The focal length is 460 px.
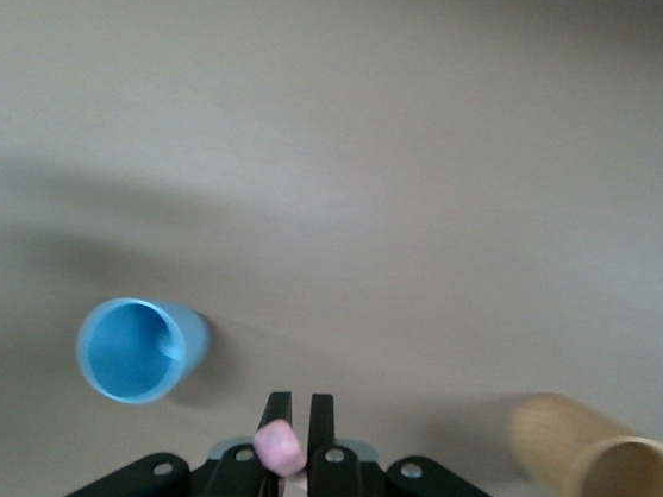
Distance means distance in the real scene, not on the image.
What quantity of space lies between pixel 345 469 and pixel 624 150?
45.8cm

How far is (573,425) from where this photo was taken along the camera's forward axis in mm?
352

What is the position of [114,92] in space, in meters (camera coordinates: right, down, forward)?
(-0.225, -0.162, 0.477)

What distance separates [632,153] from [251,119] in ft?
1.23

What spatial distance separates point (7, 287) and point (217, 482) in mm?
475

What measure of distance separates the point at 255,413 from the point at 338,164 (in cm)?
25.7

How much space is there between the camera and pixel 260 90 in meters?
0.47

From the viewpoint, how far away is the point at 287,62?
46.8 cm

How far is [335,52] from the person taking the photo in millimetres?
466

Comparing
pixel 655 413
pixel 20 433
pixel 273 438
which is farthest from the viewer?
pixel 20 433

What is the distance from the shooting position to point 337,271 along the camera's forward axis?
1.480 feet

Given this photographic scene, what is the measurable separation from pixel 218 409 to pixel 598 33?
0.53 metres

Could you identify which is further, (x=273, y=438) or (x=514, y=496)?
(x=514, y=496)

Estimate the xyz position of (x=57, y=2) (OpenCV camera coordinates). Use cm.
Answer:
(-29.0, -26.0, 48.8)

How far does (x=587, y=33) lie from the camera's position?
45.2cm

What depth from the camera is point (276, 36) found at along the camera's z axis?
18.52 inches

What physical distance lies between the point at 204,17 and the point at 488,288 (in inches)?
15.67

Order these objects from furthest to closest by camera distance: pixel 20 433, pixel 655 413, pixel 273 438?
pixel 20 433, pixel 655 413, pixel 273 438

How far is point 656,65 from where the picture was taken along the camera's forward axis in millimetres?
445

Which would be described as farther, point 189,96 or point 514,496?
point 189,96

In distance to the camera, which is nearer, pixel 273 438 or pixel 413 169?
pixel 273 438

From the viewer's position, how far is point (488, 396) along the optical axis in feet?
1.42

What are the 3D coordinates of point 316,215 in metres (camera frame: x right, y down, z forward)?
(-0.015, -0.032, 0.456)
